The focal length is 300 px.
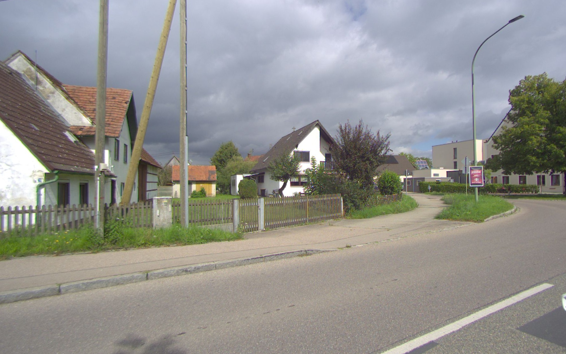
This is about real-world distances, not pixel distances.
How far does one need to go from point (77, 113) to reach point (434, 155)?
73.7 metres

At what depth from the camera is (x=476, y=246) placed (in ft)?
21.7

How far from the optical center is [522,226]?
9.21 m

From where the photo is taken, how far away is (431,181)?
164ft

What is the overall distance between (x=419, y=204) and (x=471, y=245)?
14.9 metres

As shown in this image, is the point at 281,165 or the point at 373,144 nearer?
the point at 373,144

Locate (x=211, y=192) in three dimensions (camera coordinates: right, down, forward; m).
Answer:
(-10.69, 2.17, 44.64)

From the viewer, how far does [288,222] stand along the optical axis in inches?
487

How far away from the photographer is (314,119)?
36242mm

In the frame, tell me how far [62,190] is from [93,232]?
265 inches

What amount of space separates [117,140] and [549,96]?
36.2 metres

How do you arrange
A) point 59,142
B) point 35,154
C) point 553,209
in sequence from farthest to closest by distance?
point 553,209, point 59,142, point 35,154

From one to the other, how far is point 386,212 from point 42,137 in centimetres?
1556

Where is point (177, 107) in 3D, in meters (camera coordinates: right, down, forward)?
(-3.17, -2.00, 8.98)

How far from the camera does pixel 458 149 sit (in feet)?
215

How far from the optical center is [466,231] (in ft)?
27.4

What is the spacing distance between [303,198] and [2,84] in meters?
13.0

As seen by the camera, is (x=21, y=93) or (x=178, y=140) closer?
(x=178, y=140)

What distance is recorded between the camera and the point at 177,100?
907 centimetres

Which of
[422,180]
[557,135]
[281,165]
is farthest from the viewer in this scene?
[422,180]

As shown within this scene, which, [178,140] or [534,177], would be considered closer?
[178,140]

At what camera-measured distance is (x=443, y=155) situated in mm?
69630

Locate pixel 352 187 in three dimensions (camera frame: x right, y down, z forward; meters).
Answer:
(3.65, 0.53, 15.58)
